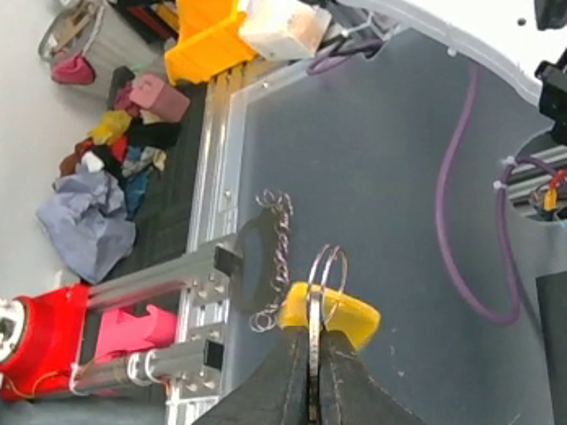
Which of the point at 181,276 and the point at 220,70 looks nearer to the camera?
the point at 181,276

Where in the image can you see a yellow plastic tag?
(341,313)

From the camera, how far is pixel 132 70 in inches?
107.79

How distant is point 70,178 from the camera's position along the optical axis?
7.862 ft

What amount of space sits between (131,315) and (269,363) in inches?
31.30

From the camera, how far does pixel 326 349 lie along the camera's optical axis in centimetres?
12.4

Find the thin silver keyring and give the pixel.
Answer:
[326,269]

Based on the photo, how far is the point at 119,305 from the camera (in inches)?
35.46

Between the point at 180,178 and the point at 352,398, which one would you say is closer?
the point at 352,398

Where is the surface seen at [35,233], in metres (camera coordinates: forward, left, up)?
(2.396, 0.902, -0.081)

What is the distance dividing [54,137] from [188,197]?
65.6cm

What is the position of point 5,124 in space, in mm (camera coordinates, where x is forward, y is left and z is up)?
(2450, 1018, 319)

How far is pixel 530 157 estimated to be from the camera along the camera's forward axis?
0.589 metres

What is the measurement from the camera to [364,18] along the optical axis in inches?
32.10

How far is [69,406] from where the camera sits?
96.3cm

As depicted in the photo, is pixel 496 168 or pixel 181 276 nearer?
pixel 496 168

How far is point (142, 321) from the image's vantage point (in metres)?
0.844

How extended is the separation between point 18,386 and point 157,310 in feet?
0.788

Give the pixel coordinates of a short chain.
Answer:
(282, 236)

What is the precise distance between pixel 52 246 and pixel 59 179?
249 mm
